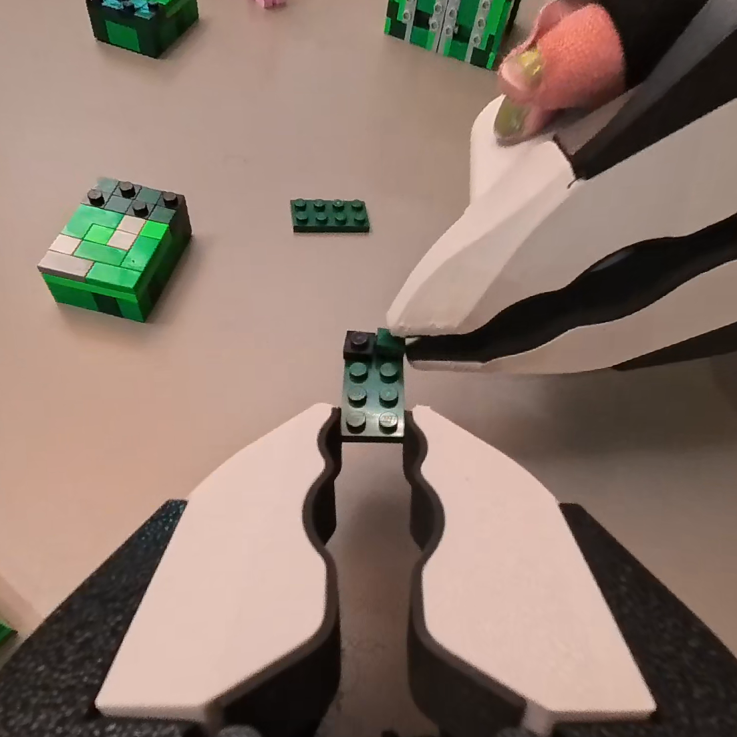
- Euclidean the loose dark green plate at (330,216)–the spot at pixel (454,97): 13 cm
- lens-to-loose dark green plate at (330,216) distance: 24 cm
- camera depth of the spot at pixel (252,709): 6 cm
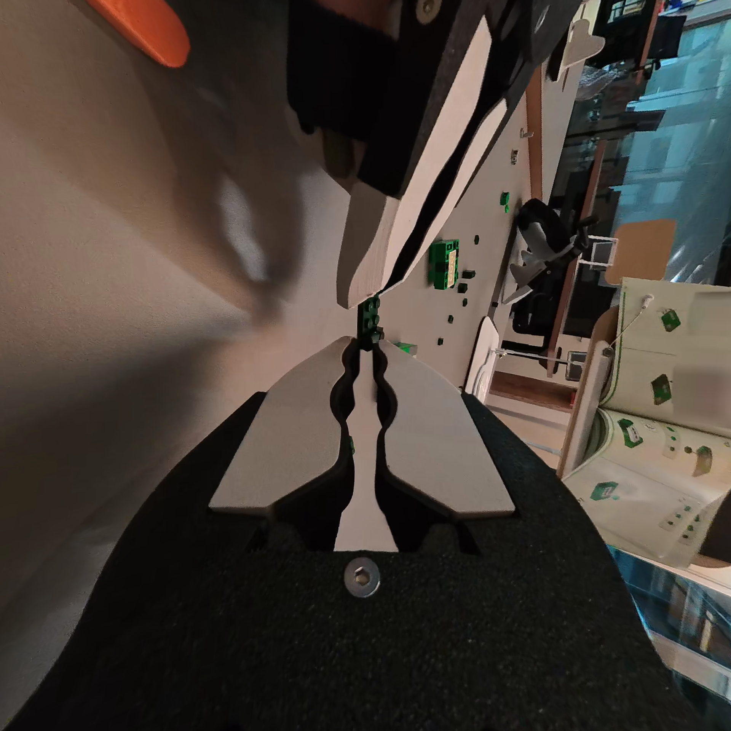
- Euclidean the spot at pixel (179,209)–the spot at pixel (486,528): 13 cm
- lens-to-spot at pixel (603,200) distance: 373 cm
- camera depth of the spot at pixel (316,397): 9 cm
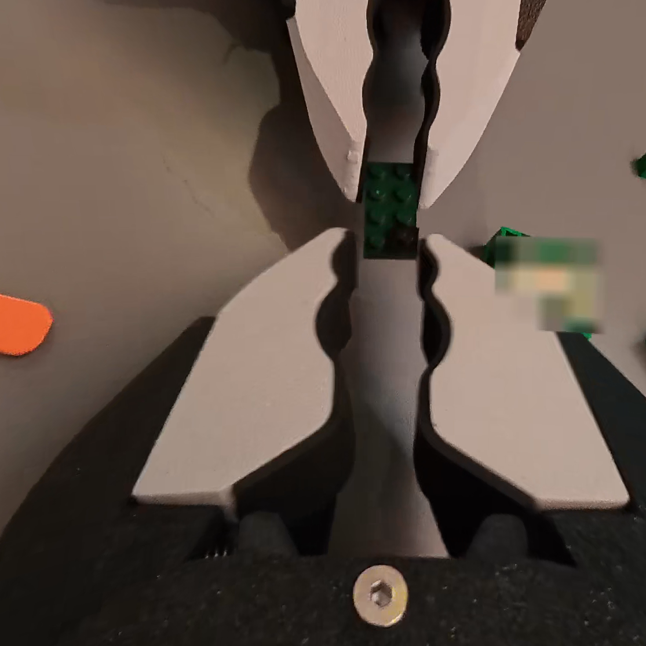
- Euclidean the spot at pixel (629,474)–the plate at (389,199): 10 cm
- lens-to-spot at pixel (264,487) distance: 7 cm
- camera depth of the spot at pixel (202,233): 17 cm
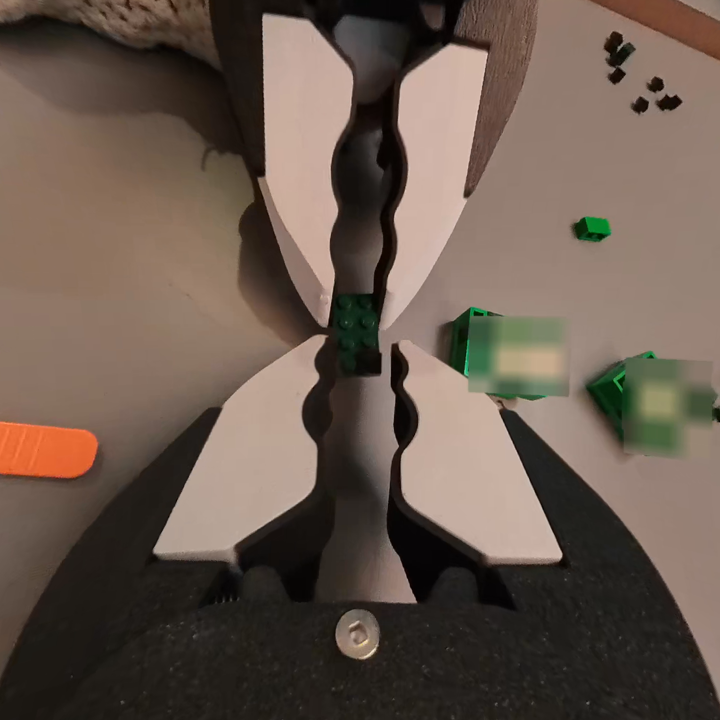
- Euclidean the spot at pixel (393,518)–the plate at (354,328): 8 cm
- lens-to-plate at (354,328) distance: 14 cm
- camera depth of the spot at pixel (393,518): 7 cm
